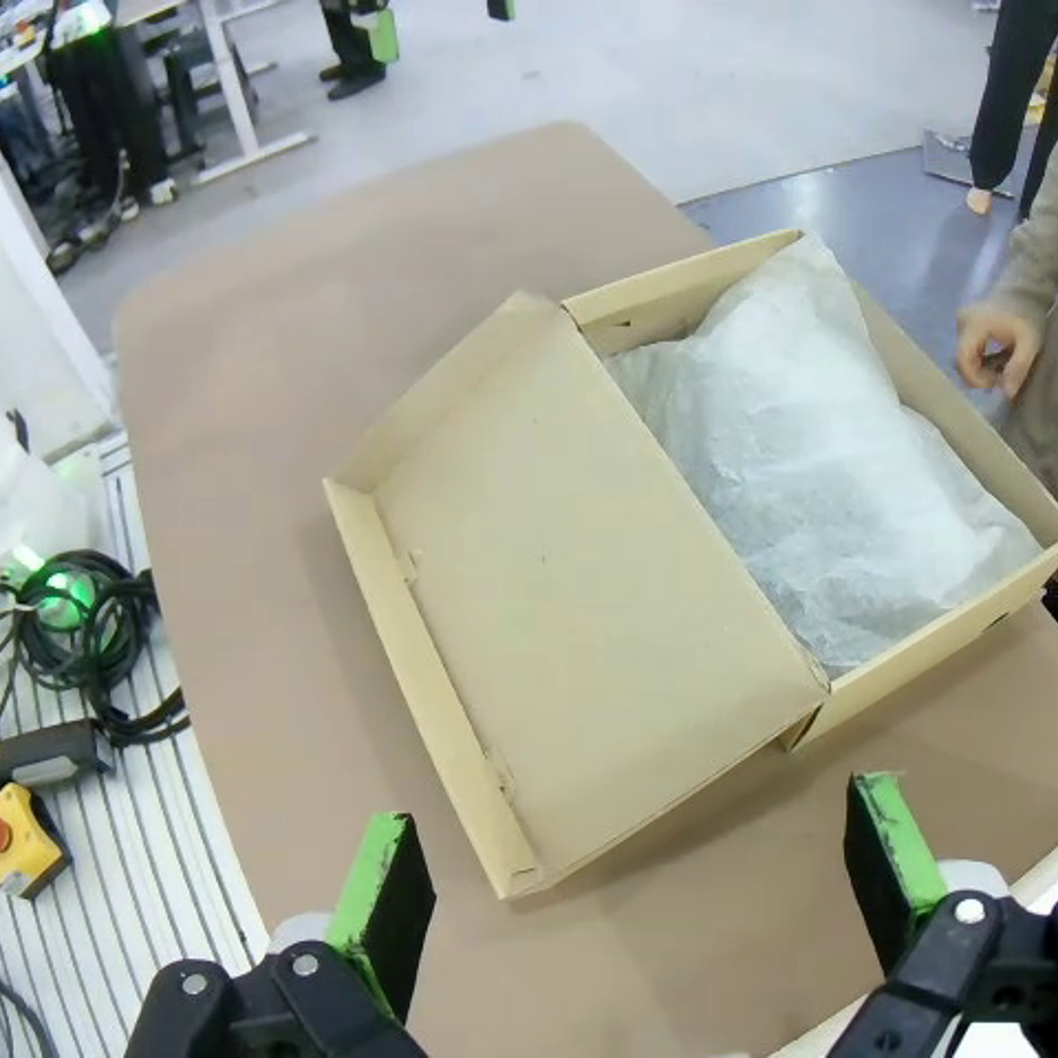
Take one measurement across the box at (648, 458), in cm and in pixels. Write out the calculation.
True size ~ 33.5 cm
Endpoints: (562, 302), (804, 743)
Size in pixels = sqrt((804 - 562)**2 + (743 - 302)**2) = 503 px
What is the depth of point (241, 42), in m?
3.172
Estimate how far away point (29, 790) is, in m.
0.565
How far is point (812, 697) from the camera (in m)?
0.405
